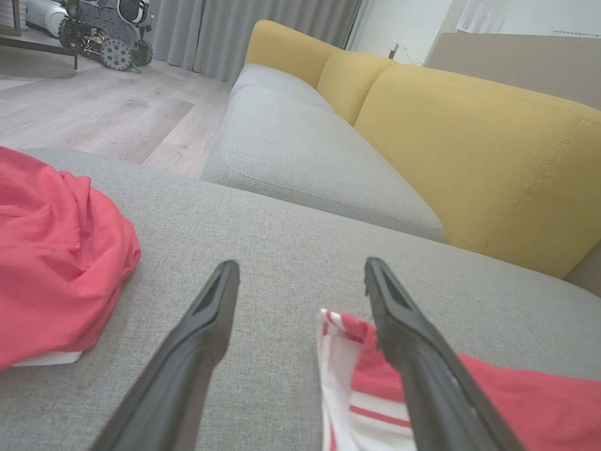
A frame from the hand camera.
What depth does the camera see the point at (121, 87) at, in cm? approx. 201.0 cm
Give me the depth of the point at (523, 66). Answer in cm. approx. 112.9 cm
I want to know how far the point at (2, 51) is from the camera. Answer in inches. approx. 72.7 in
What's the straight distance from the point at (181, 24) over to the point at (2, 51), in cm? approx. 167.5 cm
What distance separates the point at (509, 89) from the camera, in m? approx. 0.828 m
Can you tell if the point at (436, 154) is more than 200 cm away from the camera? no
